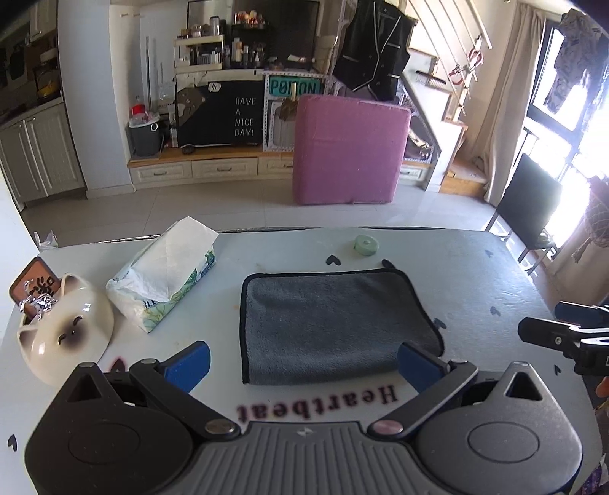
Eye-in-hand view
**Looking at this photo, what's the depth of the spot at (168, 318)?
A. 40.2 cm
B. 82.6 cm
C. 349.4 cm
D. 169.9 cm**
A

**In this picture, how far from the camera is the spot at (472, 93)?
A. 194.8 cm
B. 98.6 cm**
A

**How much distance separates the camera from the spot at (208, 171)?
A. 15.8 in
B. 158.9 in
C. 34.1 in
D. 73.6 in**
D

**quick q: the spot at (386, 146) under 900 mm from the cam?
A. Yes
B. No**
B

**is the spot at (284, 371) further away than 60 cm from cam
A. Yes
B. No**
B

